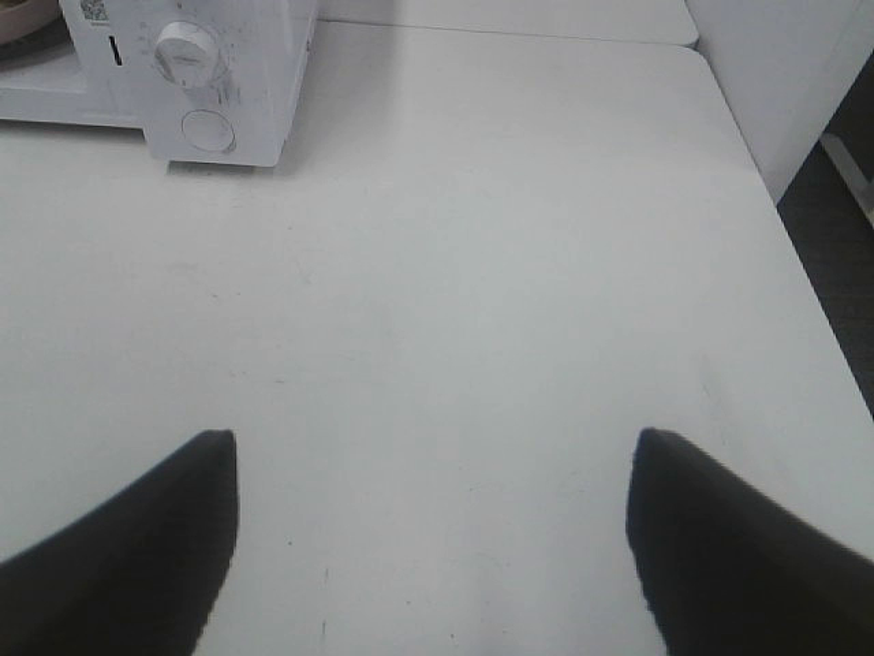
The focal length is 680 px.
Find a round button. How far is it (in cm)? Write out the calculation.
Position in the image: (208, 130)
Opposite edges: (183, 131), (232, 131)
Size in the image = 232 - 183 = 49 px
True size: about 3.4 cm
Depth = focal length * true size / size in the image = 680 * 3.4 / 49 = 47.2 cm
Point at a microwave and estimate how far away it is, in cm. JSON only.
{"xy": [198, 74], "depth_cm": 43.0}
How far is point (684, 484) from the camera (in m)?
0.10
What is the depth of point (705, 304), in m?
0.47
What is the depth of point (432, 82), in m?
0.62
